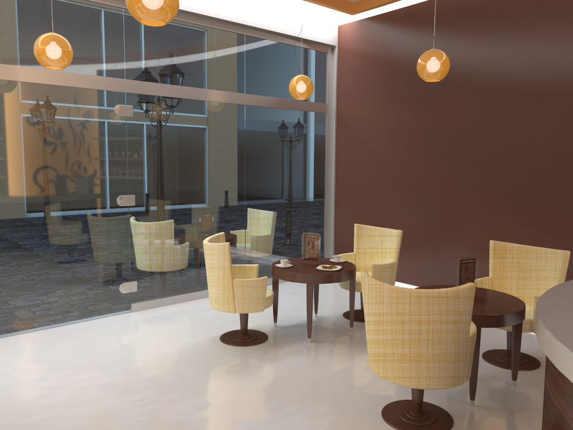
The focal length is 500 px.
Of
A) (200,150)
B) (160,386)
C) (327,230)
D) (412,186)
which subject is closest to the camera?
(160,386)

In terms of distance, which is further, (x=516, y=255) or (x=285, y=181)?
(x=285, y=181)

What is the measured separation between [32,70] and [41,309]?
2394 millimetres

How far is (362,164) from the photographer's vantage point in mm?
7281

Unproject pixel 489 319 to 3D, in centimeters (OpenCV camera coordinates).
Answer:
(142, 73, 348)

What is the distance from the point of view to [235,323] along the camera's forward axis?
211 inches

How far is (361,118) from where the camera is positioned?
724 cm

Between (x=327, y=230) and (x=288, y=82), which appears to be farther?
(x=327, y=230)

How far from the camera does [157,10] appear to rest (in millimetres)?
2678

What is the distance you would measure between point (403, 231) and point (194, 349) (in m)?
3.44

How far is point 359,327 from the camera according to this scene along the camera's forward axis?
5264 mm

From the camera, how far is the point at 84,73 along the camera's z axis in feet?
17.0

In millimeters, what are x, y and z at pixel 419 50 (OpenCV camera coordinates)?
(1727, -2133, 6422)

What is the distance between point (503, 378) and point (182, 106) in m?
4.45

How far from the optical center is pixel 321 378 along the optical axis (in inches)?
158

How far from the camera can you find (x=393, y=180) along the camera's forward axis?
6877mm

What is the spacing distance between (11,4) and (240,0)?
8.79 ft

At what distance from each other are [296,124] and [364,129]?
3.26 ft

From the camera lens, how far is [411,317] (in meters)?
2.98

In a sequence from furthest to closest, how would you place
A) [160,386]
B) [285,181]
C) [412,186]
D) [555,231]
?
[285,181] → [412,186] → [555,231] → [160,386]

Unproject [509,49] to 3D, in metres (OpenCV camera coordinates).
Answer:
(2.46, -1.82, 5.47)

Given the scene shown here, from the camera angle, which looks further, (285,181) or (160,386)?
(285,181)

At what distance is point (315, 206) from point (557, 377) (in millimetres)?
5765
